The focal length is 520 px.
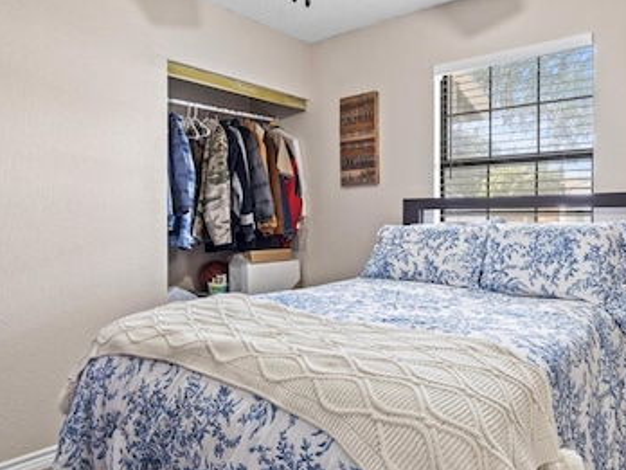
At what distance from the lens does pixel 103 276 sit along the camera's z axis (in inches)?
110

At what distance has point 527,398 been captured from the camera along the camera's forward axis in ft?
3.99

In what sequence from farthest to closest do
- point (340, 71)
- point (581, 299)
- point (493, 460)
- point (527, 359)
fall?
point (340, 71), point (581, 299), point (527, 359), point (493, 460)

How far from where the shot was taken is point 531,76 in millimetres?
2857

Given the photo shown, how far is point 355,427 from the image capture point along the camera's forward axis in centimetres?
110

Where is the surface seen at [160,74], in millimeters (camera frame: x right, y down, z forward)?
(-844, -906, 2994)

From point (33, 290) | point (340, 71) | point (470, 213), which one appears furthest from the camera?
point (340, 71)

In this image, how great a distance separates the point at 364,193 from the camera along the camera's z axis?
3.59m

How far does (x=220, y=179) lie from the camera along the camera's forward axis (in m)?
3.32

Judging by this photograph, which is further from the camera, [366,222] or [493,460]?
[366,222]

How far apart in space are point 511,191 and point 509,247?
648 mm

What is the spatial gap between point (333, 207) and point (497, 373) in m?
2.63

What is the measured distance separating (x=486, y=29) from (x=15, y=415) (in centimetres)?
313

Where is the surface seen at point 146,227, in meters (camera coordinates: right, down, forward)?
(-0.91, -0.04, 2.98)

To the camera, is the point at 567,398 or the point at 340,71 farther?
the point at 340,71

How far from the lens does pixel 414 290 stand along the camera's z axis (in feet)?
8.00

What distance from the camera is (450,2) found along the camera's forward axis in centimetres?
308

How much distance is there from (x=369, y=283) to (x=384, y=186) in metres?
0.97

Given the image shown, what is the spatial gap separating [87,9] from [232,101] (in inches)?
54.4

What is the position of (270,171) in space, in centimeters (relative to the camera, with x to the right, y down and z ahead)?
(-28, -44, 362)

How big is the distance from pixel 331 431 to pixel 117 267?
206 centimetres

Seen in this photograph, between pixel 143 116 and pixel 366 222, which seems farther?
pixel 366 222

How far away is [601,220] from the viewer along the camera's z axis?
256 centimetres
